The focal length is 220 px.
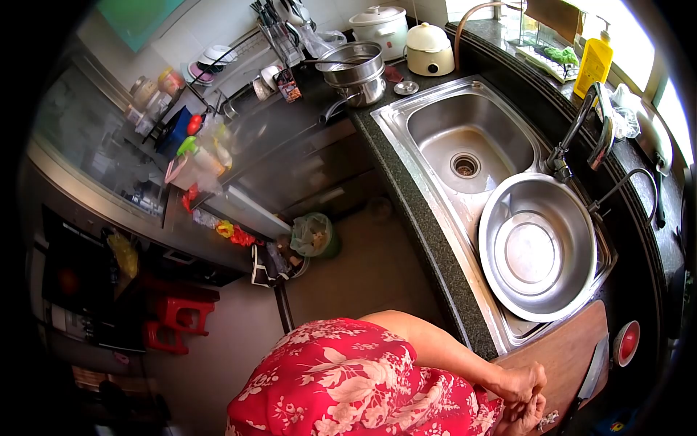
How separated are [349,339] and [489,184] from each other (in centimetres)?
70.6

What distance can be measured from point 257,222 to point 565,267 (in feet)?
5.132

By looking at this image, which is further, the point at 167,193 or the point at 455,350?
the point at 167,193

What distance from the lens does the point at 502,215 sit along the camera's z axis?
0.472 metres

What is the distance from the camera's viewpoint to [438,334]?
0.914 ft

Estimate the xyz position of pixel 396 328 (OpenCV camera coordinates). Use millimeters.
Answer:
(48, 140, 261)

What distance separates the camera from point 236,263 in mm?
1096

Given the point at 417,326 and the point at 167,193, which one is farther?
the point at 167,193

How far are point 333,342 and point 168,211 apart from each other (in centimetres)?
100.9

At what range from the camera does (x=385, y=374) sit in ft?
0.398

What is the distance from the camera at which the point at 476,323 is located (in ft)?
1.227

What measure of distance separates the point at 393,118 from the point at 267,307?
1.413m

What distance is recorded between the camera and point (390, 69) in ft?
2.278

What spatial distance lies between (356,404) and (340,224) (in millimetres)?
1301

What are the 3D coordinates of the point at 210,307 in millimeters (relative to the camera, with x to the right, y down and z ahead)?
(-1294, 762, 1510)

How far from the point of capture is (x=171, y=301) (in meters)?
1.186

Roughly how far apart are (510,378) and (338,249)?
1197 millimetres

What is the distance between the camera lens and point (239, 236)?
116.2cm

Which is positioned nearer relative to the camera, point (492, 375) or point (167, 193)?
point (492, 375)

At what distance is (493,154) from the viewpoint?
26.00 inches

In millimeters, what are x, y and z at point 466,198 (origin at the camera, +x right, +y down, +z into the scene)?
(257, -51, 489)
